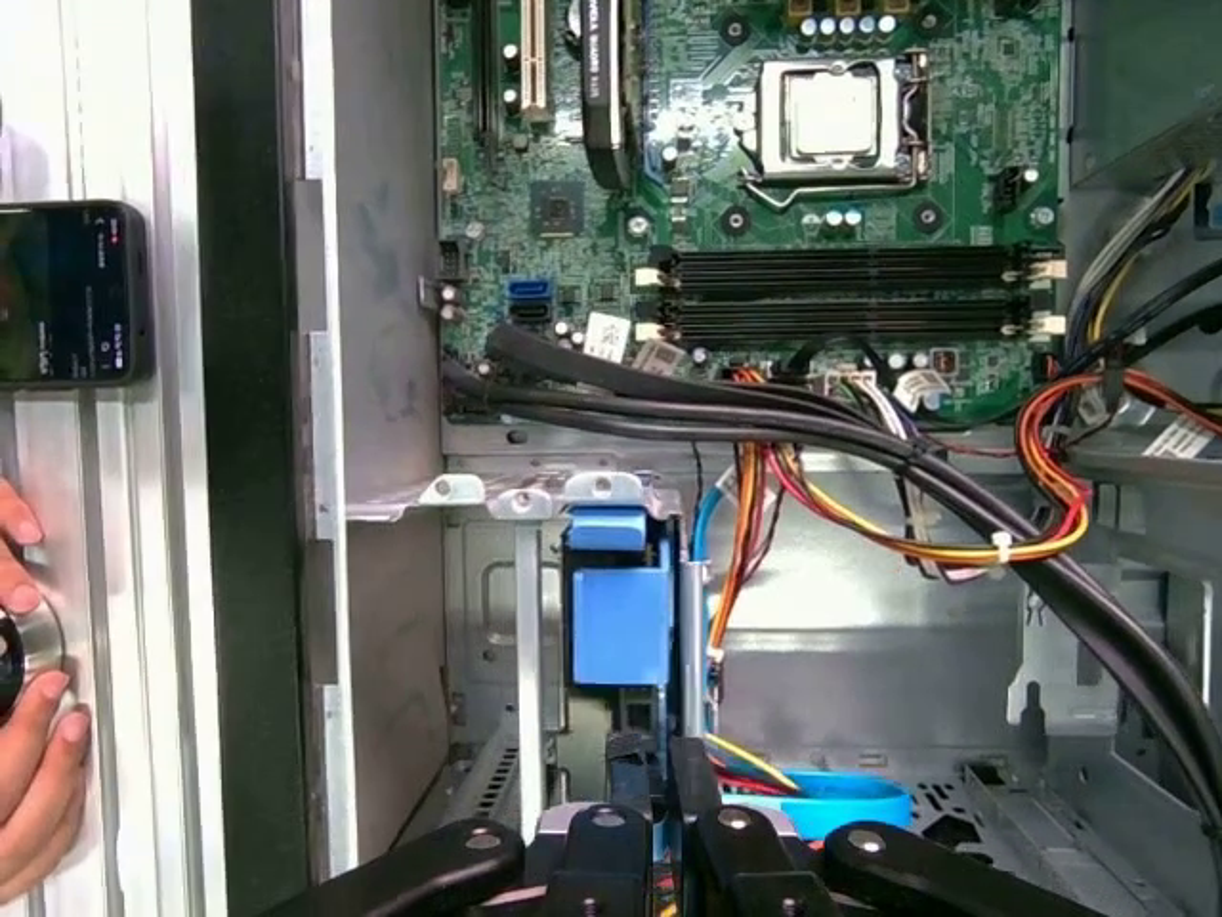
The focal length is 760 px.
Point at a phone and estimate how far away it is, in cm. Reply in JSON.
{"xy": [69, 298], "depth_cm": 32.6}
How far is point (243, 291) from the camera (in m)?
0.15
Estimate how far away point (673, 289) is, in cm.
29.8
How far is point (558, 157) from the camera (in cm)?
30.4
